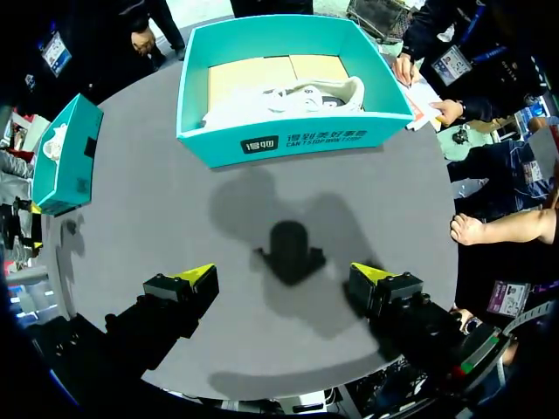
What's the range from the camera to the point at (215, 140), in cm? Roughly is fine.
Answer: 23 cm.
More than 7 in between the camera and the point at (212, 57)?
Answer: Yes.
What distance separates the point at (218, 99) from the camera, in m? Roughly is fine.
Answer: 0.35 m.
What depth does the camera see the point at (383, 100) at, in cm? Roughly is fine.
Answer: 29 cm.
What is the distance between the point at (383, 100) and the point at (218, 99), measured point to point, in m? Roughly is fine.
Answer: 0.35 m.
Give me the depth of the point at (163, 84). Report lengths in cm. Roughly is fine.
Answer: 35 cm.
